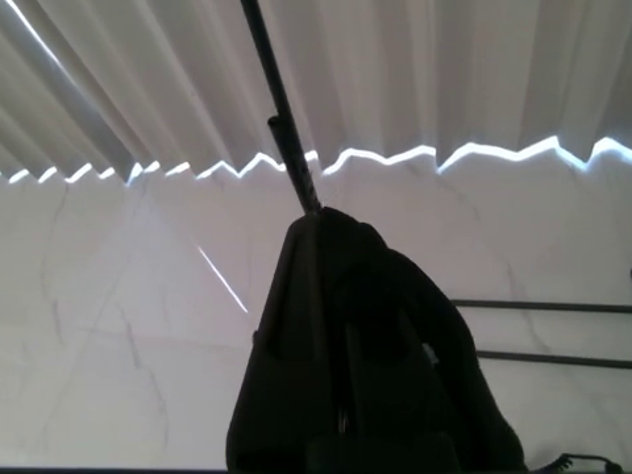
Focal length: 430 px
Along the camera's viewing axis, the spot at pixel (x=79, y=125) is 64.8 in out.
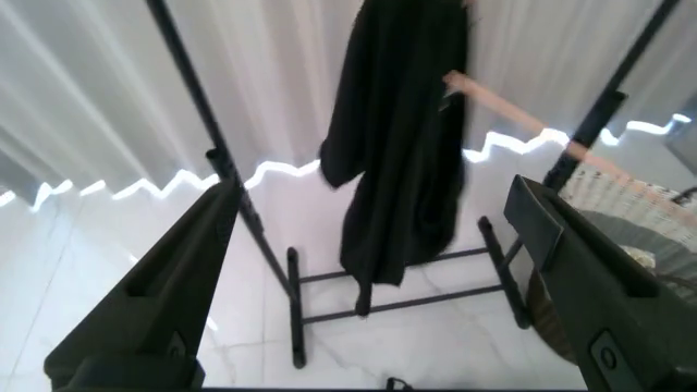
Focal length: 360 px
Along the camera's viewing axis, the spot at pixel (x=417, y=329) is 44.3 in out.
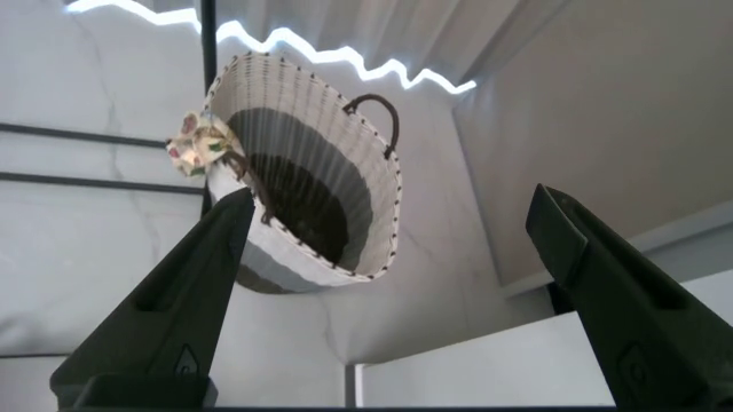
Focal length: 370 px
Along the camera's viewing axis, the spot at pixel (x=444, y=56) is 59.5 in out.
